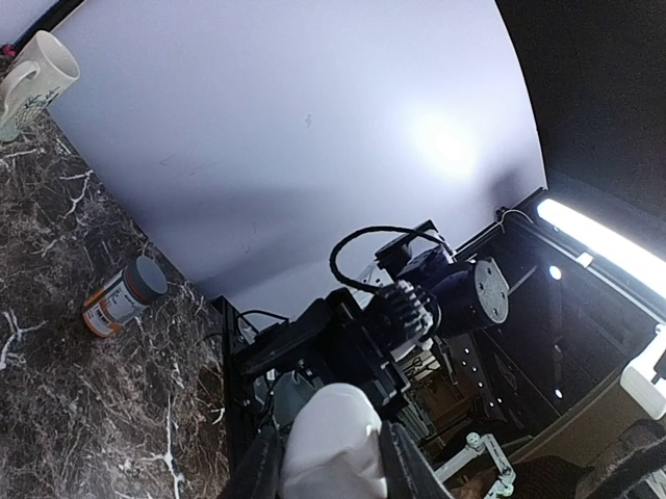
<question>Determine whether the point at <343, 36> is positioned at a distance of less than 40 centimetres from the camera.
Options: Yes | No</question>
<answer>No</answer>
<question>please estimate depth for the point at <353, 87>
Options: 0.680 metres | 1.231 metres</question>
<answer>0.680 metres</answer>
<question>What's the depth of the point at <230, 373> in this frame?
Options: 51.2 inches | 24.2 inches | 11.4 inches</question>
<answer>24.2 inches</answer>
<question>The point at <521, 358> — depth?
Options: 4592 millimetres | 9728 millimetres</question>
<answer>4592 millimetres</answer>
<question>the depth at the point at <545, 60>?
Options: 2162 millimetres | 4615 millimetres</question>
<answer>2162 millimetres</answer>
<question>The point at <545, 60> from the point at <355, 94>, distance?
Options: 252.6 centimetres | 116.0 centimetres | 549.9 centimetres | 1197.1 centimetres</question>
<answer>252.6 centimetres</answer>
